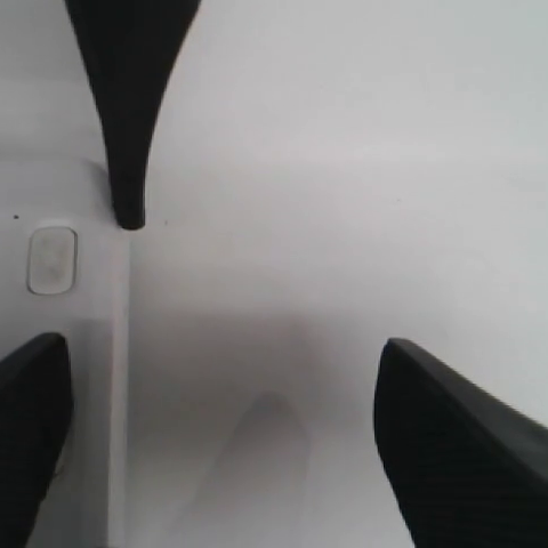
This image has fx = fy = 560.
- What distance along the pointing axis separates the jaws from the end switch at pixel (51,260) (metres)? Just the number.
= 0.020
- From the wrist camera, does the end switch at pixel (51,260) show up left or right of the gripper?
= left
